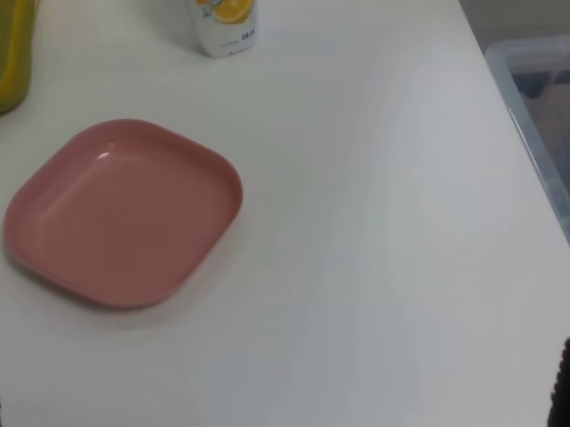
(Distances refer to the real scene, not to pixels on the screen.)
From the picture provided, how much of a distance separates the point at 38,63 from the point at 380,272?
32.7 centimetres

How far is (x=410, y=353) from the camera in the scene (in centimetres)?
40.0

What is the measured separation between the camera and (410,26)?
579 mm

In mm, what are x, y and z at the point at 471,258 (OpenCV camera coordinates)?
(121, 30, 441)

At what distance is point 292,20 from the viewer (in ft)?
1.91

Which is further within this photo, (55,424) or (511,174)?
(511,174)

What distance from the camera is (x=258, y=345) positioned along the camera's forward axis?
401 mm

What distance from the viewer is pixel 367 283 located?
42.8 centimetres

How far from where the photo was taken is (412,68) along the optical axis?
1.799 ft

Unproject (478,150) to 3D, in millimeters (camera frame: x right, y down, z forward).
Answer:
(141, -46, 497)

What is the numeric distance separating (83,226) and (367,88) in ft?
0.80

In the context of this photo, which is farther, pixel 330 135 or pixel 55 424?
pixel 330 135

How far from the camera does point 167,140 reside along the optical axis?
1.554 feet

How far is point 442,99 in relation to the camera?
52.8cm

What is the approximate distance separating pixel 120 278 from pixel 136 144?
0.353 ft

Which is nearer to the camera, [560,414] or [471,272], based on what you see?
[560,414]

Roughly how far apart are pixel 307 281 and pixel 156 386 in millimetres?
114

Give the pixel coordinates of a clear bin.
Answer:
(562, 142)
